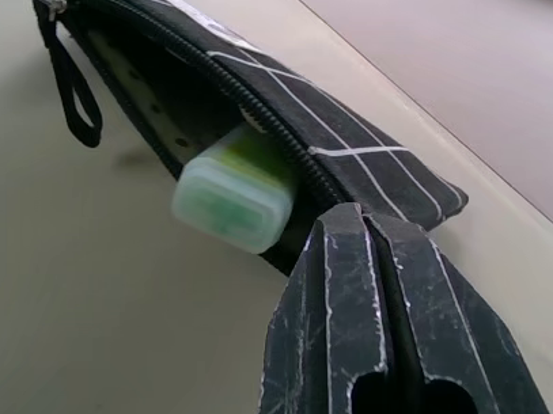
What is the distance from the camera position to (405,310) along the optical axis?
0.066m

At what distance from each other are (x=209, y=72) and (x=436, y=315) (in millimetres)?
83

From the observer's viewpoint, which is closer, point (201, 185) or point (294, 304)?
point (294, 304)

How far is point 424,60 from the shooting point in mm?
270

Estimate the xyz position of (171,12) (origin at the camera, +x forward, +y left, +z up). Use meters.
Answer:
(0.142, 0.028, 0.052)

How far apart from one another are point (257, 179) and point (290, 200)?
1.1 centimetres

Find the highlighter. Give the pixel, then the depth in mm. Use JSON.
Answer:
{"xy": [235, 190], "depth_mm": 127}

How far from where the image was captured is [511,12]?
0.974 ft

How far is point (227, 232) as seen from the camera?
131 millimetres

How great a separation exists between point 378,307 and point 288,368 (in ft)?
0.043

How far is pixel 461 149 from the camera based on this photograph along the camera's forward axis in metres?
0.242

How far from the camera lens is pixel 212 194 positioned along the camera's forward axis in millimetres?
129

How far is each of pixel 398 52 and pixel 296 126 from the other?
0.174 metres

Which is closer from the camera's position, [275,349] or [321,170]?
[275,349]

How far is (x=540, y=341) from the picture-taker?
0.199 m

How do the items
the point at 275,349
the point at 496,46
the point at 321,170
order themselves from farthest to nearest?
1. the point at 496,46
2. the point at 321,170
3. the point at 275,349

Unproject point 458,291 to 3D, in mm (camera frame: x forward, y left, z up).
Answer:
(68, -24, -11)

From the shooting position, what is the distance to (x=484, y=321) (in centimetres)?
6.5
